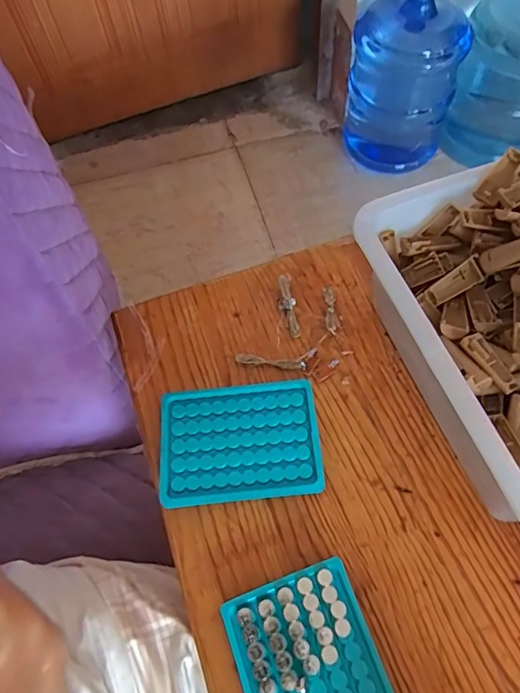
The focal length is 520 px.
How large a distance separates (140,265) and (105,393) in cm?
76.0

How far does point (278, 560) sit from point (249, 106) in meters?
1.26

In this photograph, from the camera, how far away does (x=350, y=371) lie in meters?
0.48

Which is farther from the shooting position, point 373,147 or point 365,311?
point 373,147

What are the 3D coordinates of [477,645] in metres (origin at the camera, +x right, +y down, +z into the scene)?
(0.159, 0.217, 0.379)

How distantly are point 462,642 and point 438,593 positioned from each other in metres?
0.03

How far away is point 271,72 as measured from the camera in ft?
4.57

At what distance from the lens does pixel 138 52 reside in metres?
1.26

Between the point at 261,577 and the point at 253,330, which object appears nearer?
the point at 261,577

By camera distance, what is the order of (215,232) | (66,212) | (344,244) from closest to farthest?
(66,212)
(344,244)
(215,232)

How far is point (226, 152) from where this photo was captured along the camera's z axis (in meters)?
1.34

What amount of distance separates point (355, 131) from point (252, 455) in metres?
1.12

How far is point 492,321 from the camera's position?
0.40 metres

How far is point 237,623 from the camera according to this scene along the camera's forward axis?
0.38 m

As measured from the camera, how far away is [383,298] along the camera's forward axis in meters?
0.50

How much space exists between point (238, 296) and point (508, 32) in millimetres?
984

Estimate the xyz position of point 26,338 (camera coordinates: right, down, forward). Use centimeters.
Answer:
(-18.0, -0.7, 40.8)

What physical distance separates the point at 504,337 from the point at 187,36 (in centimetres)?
118.7

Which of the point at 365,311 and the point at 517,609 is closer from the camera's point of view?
the point at 517,609

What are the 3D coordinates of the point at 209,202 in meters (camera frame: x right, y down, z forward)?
(-0.124, -0.359, 1.279)

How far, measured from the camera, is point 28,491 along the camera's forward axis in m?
0.55

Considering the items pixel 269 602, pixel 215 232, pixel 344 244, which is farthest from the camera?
pixel 215 232

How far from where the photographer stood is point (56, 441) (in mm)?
541
